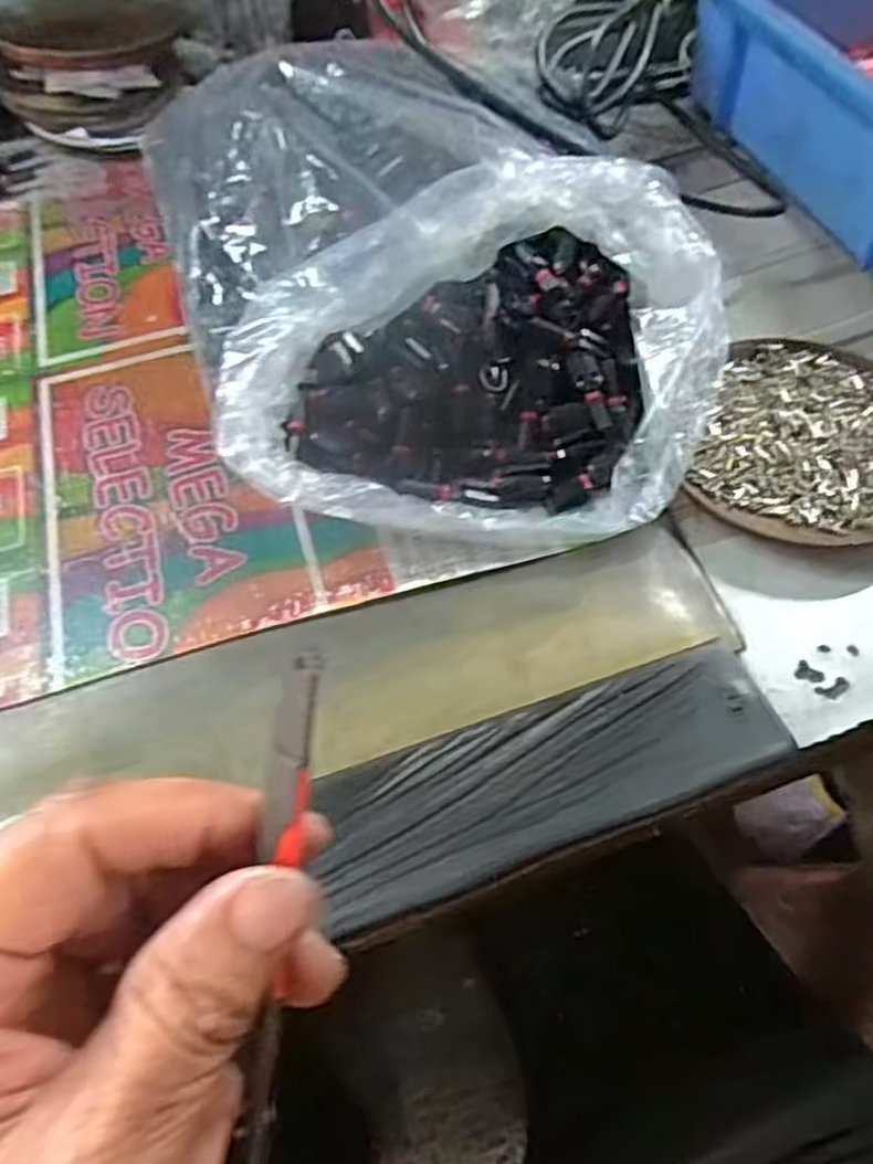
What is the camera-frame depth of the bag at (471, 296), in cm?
36.6
